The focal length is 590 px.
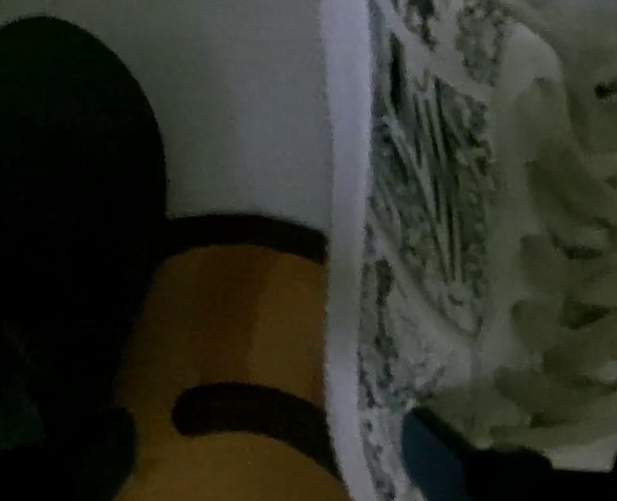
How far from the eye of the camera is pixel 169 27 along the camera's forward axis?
332 mm

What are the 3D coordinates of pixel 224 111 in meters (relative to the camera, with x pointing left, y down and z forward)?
(0.047, -0.078, 0.327)

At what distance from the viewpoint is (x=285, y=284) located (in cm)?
29.0

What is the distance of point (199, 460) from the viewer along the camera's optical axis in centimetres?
24.7

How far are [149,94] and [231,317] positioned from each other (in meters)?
0.135

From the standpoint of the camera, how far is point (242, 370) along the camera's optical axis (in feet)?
0.879

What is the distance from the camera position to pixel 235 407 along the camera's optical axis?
0.261 metres

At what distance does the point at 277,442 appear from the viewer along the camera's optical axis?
264mm

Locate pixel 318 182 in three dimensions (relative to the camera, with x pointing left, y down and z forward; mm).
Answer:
(-6, -39, 337)

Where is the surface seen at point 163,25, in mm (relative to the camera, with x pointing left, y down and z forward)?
(85, -136, 331)

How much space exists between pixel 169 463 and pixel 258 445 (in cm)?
4.2

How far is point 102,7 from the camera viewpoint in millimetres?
318

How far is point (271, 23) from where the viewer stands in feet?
1.184

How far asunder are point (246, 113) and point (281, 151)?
0.030 metres

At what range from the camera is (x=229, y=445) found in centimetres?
25.5
